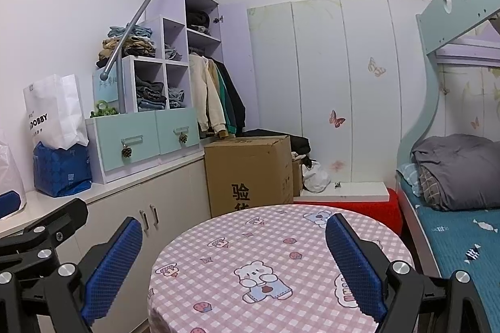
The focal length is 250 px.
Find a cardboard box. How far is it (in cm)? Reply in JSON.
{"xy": [296, 163], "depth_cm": 163.3}
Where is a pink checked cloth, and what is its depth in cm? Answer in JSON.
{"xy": [256, 317], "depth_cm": 32.2}
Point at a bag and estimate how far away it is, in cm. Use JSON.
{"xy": [54, 116], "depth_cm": 79.9}
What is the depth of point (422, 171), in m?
1.157
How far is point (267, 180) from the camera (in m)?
1.318
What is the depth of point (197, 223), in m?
1.400
